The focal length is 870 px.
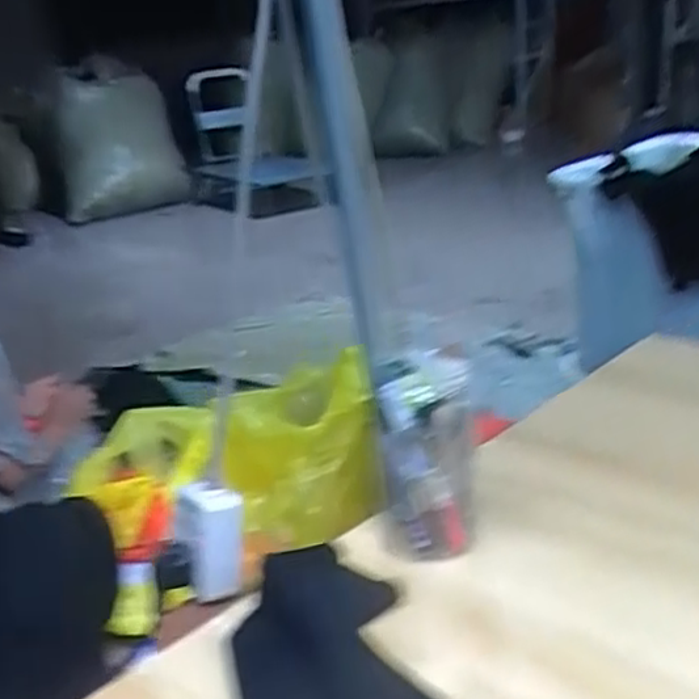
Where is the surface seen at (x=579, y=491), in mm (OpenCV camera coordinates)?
(198, 123, 756)

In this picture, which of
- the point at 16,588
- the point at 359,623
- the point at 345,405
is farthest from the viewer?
the point at 16,588

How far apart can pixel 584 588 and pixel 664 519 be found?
12.8 centimetres

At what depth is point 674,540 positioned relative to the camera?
67.8 cm

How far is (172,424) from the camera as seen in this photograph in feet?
3.444

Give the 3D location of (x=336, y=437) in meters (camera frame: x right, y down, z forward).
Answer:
(-0.012, 0.081, 0.787)

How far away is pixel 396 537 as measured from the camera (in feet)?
2.278

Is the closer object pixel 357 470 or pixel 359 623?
pixel 359 623

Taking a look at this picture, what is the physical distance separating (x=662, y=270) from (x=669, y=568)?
1920 mm

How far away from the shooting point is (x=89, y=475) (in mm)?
970

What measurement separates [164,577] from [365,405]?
0.749 feet

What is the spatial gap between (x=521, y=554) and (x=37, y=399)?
4.487ft

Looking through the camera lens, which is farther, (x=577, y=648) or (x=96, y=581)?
(x=96, y=581)

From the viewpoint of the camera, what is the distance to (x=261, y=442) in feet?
2.817

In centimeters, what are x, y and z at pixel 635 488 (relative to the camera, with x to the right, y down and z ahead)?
(24.9, 12.2, 76.4)

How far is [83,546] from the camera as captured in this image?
932mm

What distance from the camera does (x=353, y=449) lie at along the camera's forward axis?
0.793 metres

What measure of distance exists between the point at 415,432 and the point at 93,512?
46.1cm

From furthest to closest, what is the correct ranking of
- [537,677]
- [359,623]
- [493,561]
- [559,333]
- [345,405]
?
[559,333] → [345,405] → [493,561] → [359,623] → [537,677]

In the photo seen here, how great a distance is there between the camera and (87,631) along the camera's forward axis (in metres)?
0.873

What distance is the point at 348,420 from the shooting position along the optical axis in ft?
2.554

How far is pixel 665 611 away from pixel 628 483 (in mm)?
197

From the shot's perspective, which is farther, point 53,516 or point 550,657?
point 53,516
